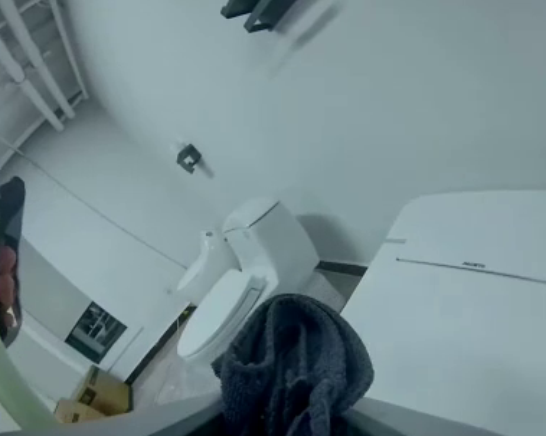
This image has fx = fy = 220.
From where the camera stands, is the bunched dark blue cloth @ (291,370) or the spot at (428,350) closer? Answer in a sentence.

The bunched dark blue cloth @ (291,370) is nearer the lens.

is the spot at (257,292) behind the spot at (198,147) depth-wise
Return a boolean.

false

camera to the spot at (94,331) distance pls
(Unit: millimeters) Tell me briefly.

About 1915 millimeters.

From the camera, how far is the spot at (343,418)? (Unit: millimeters) Tell me briefly.

Around 53 millimeters.

